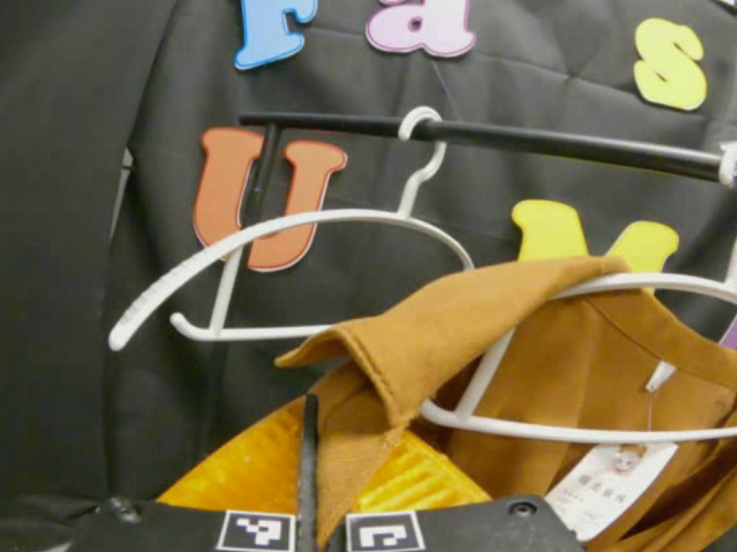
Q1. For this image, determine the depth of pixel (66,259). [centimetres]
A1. approximately 70.1 centimetres

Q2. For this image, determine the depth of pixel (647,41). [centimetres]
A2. approximately 61.5 centimetres

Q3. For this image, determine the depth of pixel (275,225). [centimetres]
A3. approximately 22.1 centimetres

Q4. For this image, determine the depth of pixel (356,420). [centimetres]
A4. approximately 12.4 centimetres

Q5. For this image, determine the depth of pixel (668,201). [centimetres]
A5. approximately 64.0 centimetres

